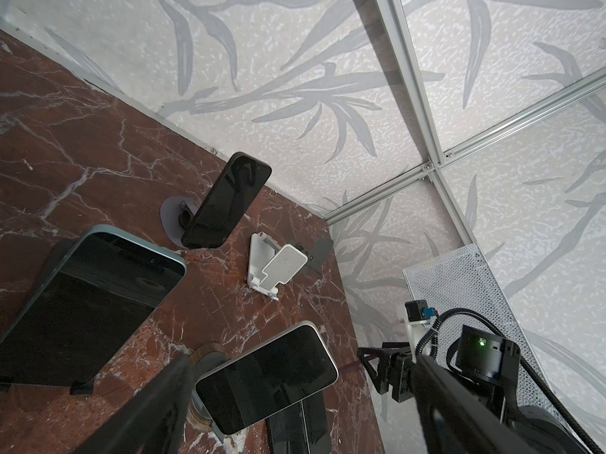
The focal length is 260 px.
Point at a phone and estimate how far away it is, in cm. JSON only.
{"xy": [287, 369], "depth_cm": 27.2}
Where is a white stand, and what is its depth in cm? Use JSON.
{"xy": [274, 264], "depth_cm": 45.2}
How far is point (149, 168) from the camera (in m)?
0.387
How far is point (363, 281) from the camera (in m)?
0.824
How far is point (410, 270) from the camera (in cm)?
63.9
